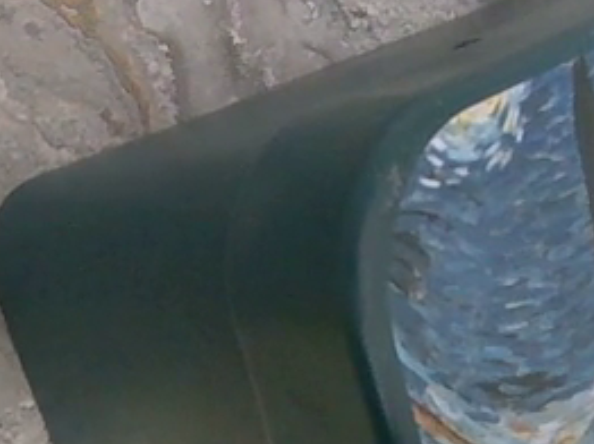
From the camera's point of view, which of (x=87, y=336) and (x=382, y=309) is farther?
(x=87, y=336)

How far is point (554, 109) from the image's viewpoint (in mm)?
79

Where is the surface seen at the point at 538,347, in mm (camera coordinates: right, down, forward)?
(20, 11, 78)

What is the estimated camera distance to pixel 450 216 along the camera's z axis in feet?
0.23

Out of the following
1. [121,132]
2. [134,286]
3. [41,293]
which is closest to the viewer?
[134,286]

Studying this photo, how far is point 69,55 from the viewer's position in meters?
0.13

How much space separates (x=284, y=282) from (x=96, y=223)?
0.03 metres

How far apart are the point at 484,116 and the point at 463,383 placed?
2.1 cm

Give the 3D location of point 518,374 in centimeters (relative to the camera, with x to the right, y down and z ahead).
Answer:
(1.8, 1.3, 7.6)

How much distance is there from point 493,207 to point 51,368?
2.62 inches

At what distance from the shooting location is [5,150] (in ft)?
0.41

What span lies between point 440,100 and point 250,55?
88 mm

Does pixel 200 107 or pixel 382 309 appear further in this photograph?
pixel 200 107

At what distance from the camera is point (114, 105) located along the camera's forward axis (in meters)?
0.14

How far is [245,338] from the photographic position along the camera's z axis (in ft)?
0.24

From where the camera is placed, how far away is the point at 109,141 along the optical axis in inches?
5.34

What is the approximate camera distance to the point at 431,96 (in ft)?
0.23

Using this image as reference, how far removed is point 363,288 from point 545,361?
0.89 inches

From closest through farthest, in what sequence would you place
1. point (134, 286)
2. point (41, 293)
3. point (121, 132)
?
point (134, 286) → point (41, 293) → point (121, 132)

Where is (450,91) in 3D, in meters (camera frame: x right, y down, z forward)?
(0.012, -0.010, 0.071)

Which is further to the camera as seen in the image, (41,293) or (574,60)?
(41,293)

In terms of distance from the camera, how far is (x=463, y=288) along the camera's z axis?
2.79 inches
